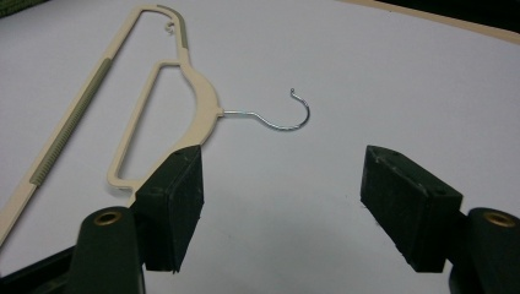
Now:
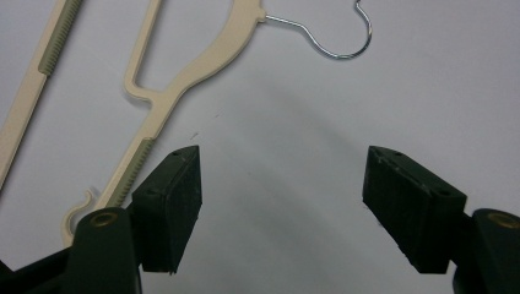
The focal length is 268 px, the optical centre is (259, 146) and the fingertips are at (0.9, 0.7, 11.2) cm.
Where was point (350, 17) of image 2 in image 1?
[289, 103]
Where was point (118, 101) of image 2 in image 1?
[100, 195]
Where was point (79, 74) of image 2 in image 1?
[66, 179]
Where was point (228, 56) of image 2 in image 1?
[197, 144]
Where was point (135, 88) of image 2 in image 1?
[117, 180]
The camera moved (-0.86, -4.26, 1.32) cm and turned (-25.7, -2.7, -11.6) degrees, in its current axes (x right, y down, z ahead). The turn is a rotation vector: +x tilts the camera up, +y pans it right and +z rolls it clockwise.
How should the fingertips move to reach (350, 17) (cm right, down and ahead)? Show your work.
Match in image 1: (289, 103)
Lens distortion: small
Corrected for the turn = (289, 103) rotated by (25.7, 2.7, 11.6) degrees = (333, -30)
Parallax in y = -30 - 17 = -47 px
Pixels from centre = -30 - 146 = -176 px
Depth = (focal length × move down - pixels from centre × move ahead) / parallax = (268 × (-4.26) - (-176) × 1.32) / (-47) = (-1141.68 - (-232.32)) / (-47) = -909.36 / (-47) = 19.3 cm
Right of the camera = (x - centre x) × depth / focal length = (350 - 259) × 19.3 / 268 = 6.6 cm
Down from the camera = (y - centre y) × depth / focal length = (17 - 146) × 19.3 / 268 = -9.3 cm
Offset = (right, down, depth) - fingertips = (6.6, -9.3, 19.3) - (0.9, 0.7, 11.2) = (5.7, -10.0, 8.1) cm
Would the fingertips close on that exact spot? no
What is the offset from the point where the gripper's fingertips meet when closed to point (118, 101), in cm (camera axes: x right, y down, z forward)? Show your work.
Match in image 1: (100, 195)
Lens distortion: small
Corrected for the turn = (100, 195) rotated by (25.7, 2.7, 11.6) degrees = (116, 40)
Parallax in y = 40 - 101 = -61 px
Pixels from centre = 40 - 146 = -106 px
Depth = (focal length × move down - pixels from centre × move ahead) / parallax = (268 × (-4.26) - (-106) × 1.32) / (-61) = (-1141.68 - (-139.92)) / (-61) = -1001.76 / (-61) = 16.4 cm
Right of the camera = (x - centre x) × depth / focal length = (118 - 259) × 16.4 / 268 = -8.6 cm
Down from the camera = (y - centre y) × depth / focal length = (101 - 146) × 16.4 / 268 = -2.8 cm
Offset = (right, down, depth) - fingertips = (-8.6, -2.8, 16.4) - (0.9, 0.7, 11.2) = (-9.5, -3.5, 5.2) cm
Would the fingertips close on that exact spot? no
